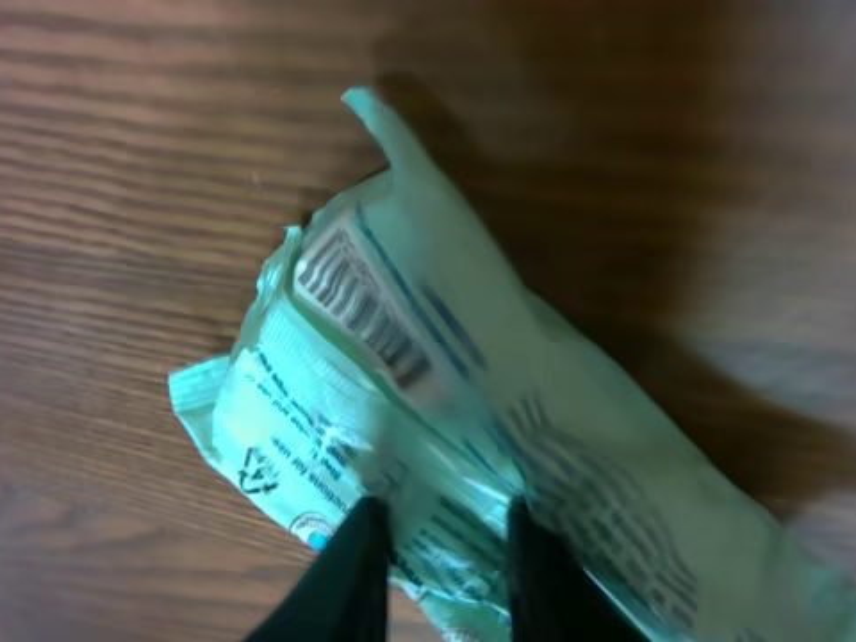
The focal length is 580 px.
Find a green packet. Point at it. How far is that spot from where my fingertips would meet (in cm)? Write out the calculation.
Where the fingertips would meet: pixel (462, 530), depth ≈ 9.5 cm
Green packet: pixel (407, 389), depth ≈ 8.4 cm
Ahead = object depth - fingertip depth = 8.4 - 9.5 = -1.1 cm
Right of the fingertips ≈ -0.8 cm
Down from the fingertips ≈ -2.5 cm
Total distance = sqrt(ahead^2 + right^2 + down^2) = sqrt((-1.1)^2 + (-0.8)^2 + (-2.5)^2) = 2.8 cm
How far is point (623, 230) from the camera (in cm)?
9.0
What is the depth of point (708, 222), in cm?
8.6
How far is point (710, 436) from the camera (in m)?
0.10
